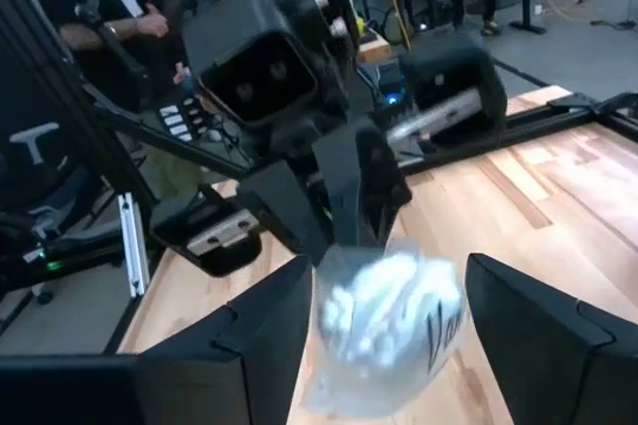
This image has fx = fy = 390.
Q1. Looking at the image, how far left or right of the fingertips is the packet at (386,313)?
A1. 0.3 cm left

Q2. Give the depth of the packet at (386,313) relative to the camera.
[A] 18.1 cm [B] 10.4 cm
A2. B

